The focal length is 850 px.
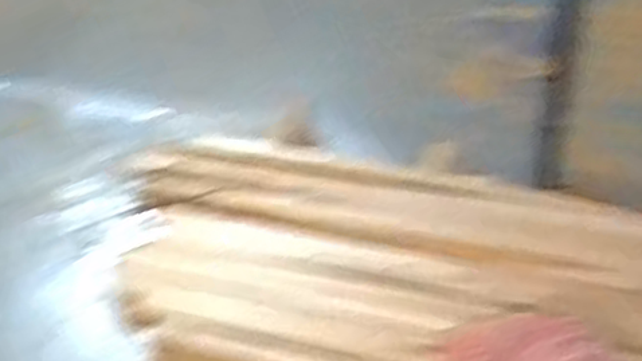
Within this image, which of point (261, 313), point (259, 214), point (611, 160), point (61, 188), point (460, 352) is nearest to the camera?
point (460, 352)

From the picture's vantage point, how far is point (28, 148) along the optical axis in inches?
45.57

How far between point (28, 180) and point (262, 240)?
504 mm

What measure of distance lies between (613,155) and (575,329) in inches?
27.67

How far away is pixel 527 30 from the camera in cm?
124.1

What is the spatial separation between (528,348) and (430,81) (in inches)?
26.04

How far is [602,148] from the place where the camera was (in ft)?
3.98

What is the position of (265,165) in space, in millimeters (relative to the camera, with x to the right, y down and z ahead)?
(-51, -13, 777)

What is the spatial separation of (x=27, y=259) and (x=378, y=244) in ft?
1.67

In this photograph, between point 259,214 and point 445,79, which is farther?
point 445,79

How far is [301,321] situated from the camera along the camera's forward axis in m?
0.69

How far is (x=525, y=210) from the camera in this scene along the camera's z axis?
72.0 cm

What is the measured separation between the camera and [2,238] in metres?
1.06

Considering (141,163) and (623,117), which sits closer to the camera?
(141,163)

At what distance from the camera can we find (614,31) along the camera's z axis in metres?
1.23

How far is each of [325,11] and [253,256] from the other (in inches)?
25.30

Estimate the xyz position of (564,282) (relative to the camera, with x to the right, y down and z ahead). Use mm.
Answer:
(194, 81, 678)

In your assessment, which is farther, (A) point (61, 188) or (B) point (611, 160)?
(B) point (611, 160)

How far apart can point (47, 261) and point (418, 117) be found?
53.6 cm

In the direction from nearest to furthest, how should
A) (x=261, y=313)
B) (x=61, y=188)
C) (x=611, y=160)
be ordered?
(x=261, y=313)
(x=61, y=188)
(x=611, y=160)

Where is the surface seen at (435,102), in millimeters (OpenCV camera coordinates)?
(159, -108, 1183)

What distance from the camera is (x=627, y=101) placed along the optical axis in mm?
1190

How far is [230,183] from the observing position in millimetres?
770
